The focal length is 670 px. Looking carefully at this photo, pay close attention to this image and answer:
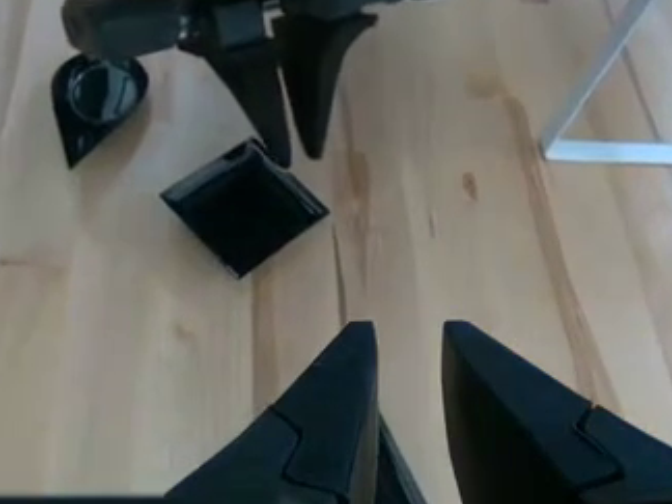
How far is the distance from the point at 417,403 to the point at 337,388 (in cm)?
25.4

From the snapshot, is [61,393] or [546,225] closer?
[61,393]

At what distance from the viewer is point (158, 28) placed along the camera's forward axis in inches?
10.53

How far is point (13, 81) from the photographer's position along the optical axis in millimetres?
380

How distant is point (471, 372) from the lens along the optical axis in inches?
3.45

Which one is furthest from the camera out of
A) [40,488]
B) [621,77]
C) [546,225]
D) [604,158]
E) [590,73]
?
[621,77]

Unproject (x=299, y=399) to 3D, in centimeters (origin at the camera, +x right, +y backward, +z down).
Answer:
(-0.4, -7.7, 1.7)

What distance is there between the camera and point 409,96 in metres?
0.421

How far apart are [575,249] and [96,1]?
0.910 feet

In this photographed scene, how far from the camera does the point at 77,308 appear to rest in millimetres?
322

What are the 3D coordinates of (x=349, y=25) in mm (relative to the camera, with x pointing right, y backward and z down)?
(7, -311, -105)

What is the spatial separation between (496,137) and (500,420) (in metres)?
0.359

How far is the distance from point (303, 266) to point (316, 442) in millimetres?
284

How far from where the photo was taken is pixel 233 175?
358mm

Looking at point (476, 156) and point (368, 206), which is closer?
point (368, 206)

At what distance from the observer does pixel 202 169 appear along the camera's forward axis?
35.6 cm

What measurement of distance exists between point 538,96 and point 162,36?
265mm

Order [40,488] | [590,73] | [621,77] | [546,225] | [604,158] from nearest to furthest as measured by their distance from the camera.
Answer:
[40,488]
[590,73]
[546,225]
[604,158]
[621,77]

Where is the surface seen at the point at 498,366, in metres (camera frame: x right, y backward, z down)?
(0.021, -0.087, 0.015)

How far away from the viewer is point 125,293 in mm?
329

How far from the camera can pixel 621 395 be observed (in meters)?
0.342

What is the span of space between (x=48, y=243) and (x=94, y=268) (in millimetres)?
27

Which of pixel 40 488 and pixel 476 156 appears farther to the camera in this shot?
pixel 476 156
